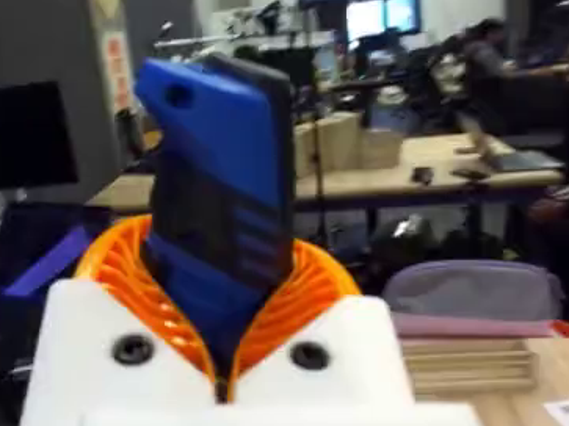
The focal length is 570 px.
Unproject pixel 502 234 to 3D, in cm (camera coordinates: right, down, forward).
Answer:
(101.8, 9.7, 288.1)

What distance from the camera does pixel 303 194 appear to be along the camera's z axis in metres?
2.214

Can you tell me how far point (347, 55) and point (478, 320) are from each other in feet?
17.166

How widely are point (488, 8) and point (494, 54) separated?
0.768m

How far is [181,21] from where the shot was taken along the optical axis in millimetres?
5803

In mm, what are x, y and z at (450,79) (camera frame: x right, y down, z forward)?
(1697, -1395, 6167)

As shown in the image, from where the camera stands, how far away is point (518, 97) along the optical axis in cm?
453.3

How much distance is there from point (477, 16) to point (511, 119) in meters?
2.258

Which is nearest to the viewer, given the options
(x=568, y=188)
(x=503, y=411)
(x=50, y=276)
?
(x=503, y=411)

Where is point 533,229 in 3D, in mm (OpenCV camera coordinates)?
(935, 60, 2327)

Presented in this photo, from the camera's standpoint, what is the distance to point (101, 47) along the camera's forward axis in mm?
2852

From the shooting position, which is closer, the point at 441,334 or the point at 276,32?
the point at 441,334

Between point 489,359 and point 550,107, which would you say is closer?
point 489,359

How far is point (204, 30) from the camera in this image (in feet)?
20.848

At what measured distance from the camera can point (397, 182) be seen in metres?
2.238

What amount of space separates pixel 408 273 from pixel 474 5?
6230 mm

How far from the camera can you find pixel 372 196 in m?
2.176

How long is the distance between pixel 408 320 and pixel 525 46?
5.763 metres

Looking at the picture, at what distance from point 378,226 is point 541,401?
2276 mm

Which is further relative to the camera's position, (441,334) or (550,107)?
(550,107)

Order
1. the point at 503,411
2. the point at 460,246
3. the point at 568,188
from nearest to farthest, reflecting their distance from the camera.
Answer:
the point at 503,411
the point at 568,188
the point at 460,246

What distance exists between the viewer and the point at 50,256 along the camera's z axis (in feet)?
3.647

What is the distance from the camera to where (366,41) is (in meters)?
6.368
